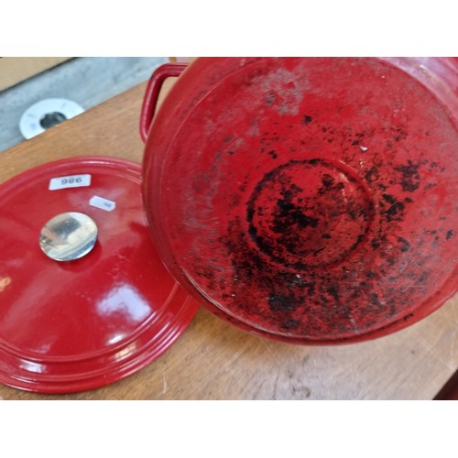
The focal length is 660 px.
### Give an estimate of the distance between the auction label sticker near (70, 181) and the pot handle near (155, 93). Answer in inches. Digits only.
6.5

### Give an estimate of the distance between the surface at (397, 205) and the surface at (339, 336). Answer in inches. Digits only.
4.9

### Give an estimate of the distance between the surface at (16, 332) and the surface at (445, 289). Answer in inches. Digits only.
14.9

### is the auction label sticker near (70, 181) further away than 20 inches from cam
yes

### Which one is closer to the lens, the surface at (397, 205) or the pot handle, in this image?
surface at (397, 205)

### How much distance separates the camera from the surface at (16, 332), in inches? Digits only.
23.8

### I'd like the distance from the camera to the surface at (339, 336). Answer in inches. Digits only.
22.0

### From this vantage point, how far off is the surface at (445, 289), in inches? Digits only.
21.3

